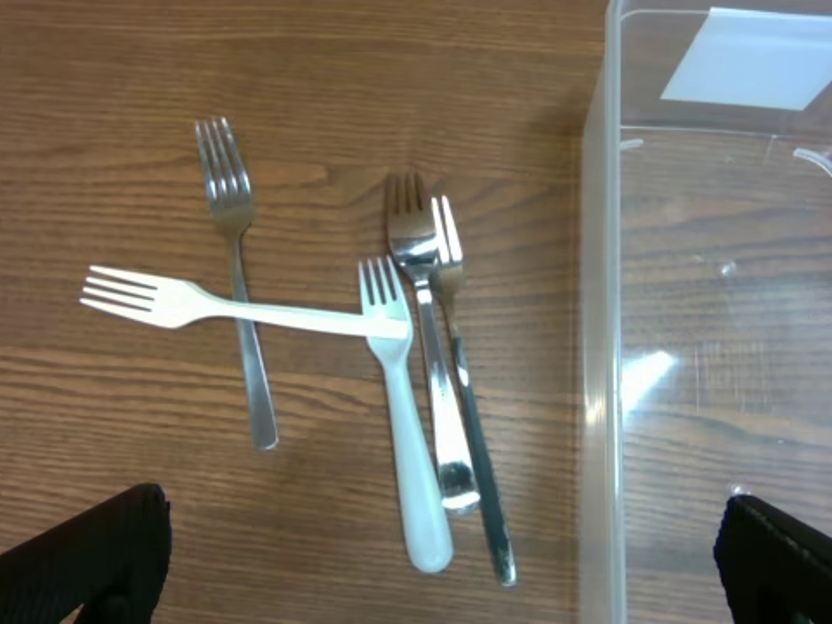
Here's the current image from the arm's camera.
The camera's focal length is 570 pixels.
> Imagine arms parked at each side of the frame. Which arm, left or right, would need to stretch more to reach the container at pixel <789, 175>?
1: right
2: left
2
> Would cropping away the right half of the photo leave the part of the container at pixel <789, 175> in it?
1: no
2: yes
1
> If the camera panned left, would the white plastic fork at pixel <165, 302>'s distance from the centre of the view grow?
1: no
2: yes
1
> If a hook dragged the white plastic fork at pixel <165, 302> horizontally until it lined up with the picture's centre, would it move left or right?
1: right
2: left
1
